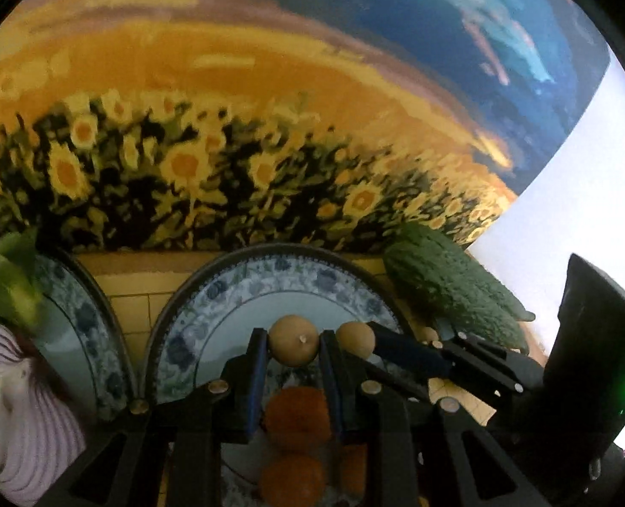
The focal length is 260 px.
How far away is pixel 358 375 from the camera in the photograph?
0.085 m

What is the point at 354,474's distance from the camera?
0.101m

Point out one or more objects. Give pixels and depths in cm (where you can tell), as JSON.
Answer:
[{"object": "purple onion", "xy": [16, 405]}, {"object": "small tan round fruit", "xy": [293, 340], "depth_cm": 10.6}, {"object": "blue-patterned plate", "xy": [233, 286], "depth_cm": 14.2}]

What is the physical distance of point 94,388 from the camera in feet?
0.259

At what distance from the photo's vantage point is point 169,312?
0.361ft

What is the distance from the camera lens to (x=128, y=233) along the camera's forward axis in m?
0.122

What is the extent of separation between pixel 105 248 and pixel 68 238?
0.027m

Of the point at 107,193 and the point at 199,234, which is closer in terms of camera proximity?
the point at 107,193

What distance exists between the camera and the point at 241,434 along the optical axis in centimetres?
6.0

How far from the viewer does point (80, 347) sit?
8.6cm

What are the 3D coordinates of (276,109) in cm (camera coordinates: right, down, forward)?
(-1.4, -6.2, 10.0)

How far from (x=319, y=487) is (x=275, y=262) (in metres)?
0.129

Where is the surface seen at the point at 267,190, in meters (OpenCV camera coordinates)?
(-0.024, -0.034, 0.137)

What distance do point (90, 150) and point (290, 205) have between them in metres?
0.113

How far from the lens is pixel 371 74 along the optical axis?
96mm

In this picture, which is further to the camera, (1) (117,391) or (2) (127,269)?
(2) (127,269)

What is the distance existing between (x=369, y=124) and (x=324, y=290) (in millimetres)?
106

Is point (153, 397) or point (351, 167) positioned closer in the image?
point (153, 397)
